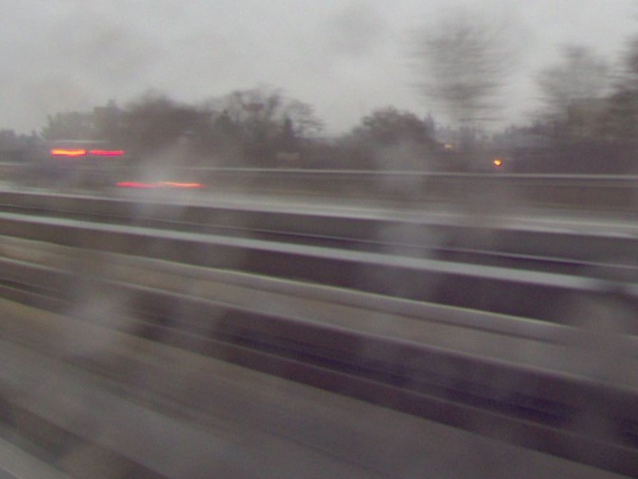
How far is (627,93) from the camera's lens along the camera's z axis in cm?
3728

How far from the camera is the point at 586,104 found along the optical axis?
42.2 m

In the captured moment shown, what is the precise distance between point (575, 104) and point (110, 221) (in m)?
36.0

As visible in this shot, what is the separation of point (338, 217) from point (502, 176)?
901cm

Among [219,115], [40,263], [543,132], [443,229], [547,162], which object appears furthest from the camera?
[219,115]

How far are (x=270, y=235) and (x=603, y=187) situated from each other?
13.9 m

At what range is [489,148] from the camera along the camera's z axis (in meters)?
26.4

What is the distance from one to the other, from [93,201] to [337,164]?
23.0m

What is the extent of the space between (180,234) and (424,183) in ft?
51.6

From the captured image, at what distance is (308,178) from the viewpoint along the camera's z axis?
27708 millimetres

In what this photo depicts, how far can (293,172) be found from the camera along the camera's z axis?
32850mm

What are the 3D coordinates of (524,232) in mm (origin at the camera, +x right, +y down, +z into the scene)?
(1190, -32, 4786)

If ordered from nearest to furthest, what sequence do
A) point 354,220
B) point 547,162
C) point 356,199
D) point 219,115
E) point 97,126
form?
point 97,126 → point 354,220 → point 547,162 → point 356,199 → point 219,115

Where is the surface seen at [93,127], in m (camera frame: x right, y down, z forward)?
(-0.79, -0.39, 3.15)

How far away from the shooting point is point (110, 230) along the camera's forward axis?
9.54 meters

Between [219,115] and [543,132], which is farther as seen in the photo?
[219,115]

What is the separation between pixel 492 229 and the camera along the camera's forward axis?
4.95 metres

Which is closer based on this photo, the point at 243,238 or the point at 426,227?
the point at 426,227

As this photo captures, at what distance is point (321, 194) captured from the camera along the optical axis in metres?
31.5

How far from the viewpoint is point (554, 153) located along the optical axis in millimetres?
23373

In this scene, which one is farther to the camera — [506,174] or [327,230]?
[506,174]

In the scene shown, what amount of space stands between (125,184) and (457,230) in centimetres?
2042

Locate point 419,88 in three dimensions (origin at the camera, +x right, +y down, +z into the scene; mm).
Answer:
(3429, -4978, 28366)
